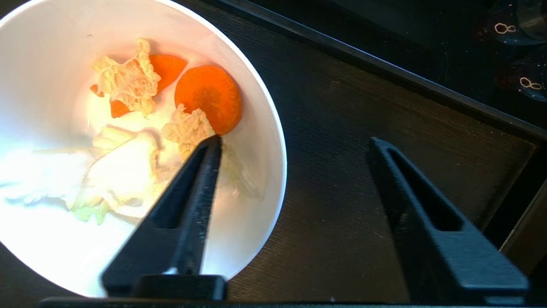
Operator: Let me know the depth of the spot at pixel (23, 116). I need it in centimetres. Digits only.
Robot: 11.5
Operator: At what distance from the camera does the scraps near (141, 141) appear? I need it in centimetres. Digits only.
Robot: 13.3
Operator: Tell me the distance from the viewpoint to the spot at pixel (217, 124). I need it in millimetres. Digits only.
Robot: 132
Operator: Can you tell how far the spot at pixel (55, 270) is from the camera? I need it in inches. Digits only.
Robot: 4.4
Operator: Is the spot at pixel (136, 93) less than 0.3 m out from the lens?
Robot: yes
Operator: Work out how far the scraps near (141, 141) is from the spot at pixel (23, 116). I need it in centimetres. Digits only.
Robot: 4.6
